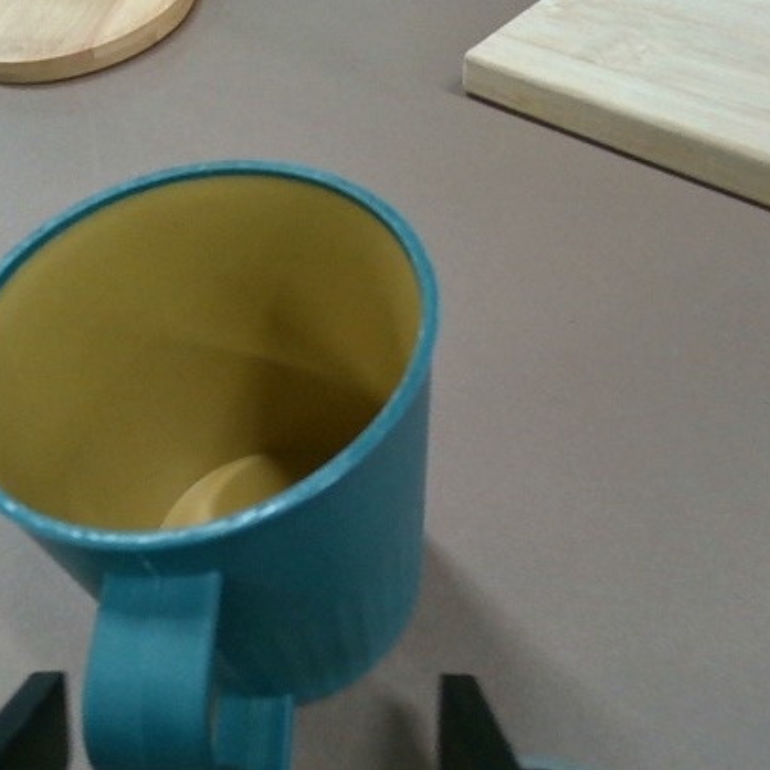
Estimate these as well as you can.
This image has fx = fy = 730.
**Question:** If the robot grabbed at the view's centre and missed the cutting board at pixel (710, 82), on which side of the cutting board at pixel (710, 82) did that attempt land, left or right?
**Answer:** left

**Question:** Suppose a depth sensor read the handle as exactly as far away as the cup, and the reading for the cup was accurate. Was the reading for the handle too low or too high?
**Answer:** too high

